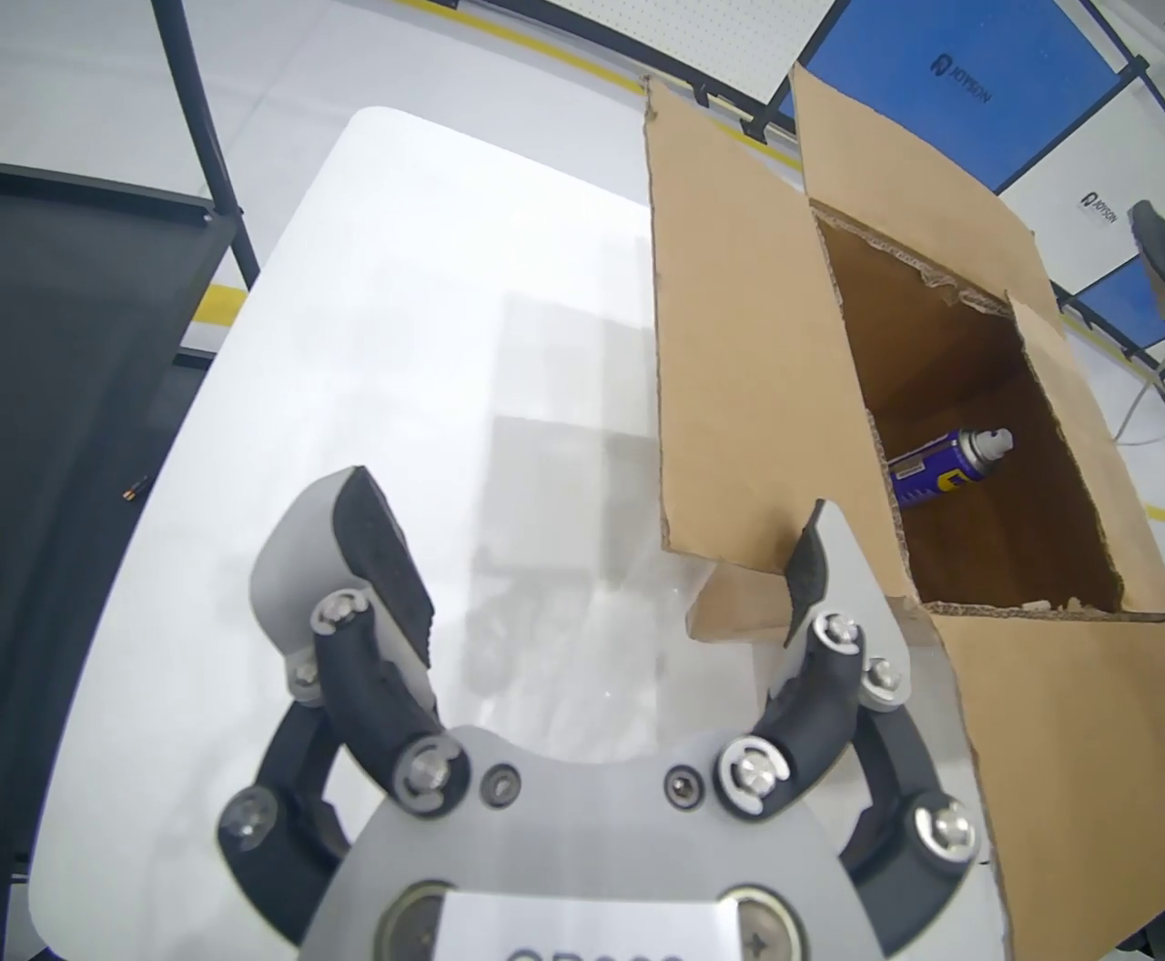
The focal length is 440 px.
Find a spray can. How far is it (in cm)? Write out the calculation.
Position in the image: (957, 459)
Edges: (942, 436), (960, 485)
Span in pixels = √((960 − 942)² + (485 − 436)²) = 52 px
True span ≈ 4.1 cm
Depth = focal length × true span / span in pixels = 440 × 4.1 / 52 = 34.7 cm
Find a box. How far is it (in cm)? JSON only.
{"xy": [778, 355], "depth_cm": 16.3}
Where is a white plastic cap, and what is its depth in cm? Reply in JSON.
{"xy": [993, 445], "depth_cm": 31.3}
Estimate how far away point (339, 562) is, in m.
0.081
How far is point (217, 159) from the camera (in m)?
0.436
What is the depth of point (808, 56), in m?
1.691
